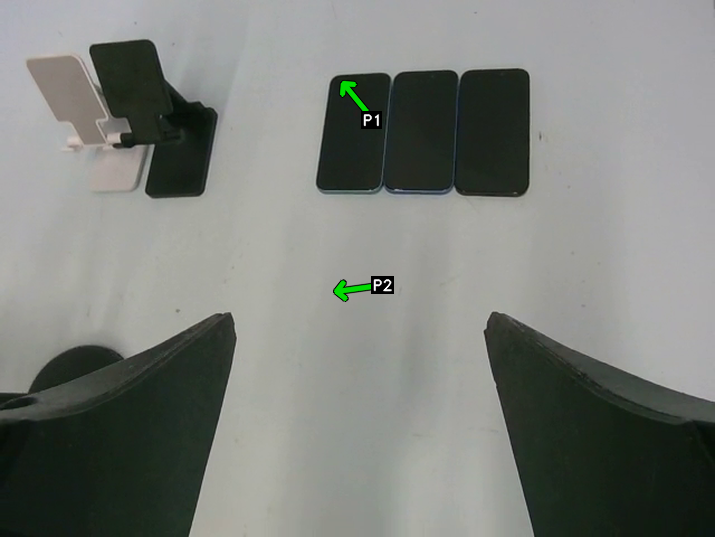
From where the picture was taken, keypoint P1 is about 485 mm away.
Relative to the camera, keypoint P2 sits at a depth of 422 mm.
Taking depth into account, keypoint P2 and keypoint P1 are 237 mm apart.
